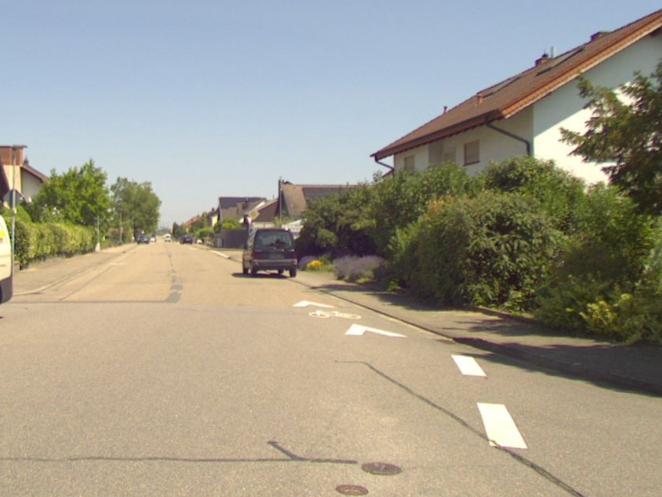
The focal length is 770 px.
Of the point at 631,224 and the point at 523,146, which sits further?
the point at 523,146

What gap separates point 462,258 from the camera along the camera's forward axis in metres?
16.7

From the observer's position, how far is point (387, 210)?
22.0 meters

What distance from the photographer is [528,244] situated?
16497mm

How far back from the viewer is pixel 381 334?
1259 cm

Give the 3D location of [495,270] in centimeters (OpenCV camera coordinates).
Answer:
(323, 39, 1681)

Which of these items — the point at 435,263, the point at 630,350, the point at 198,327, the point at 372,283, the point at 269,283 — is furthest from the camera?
the point at 269,283

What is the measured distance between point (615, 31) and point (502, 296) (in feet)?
51.7

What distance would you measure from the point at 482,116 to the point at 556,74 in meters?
2.44

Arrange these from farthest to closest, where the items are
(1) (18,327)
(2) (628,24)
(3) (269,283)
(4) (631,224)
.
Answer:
(2) (628,24), (3) (269,283), (4) (631,224), (1) (18,327)

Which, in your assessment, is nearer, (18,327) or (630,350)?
(630,350)

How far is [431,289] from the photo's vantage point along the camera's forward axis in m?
18.8

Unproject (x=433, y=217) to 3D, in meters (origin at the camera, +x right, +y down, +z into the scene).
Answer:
(2.19, -0.68, 17.88)

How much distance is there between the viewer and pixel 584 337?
1225 cm

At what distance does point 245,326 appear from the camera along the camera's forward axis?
12688mm

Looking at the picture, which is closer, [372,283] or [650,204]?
[650,204]

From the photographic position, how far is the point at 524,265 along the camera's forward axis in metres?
16.7

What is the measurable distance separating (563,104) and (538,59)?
9.40 metres

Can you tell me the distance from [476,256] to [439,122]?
19579 mm

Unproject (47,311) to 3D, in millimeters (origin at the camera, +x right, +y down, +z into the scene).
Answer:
(-5528, 1240, 14437)

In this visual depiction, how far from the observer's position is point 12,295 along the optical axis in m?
12.4

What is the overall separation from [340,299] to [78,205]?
44.4m

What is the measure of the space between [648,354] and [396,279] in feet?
37.3
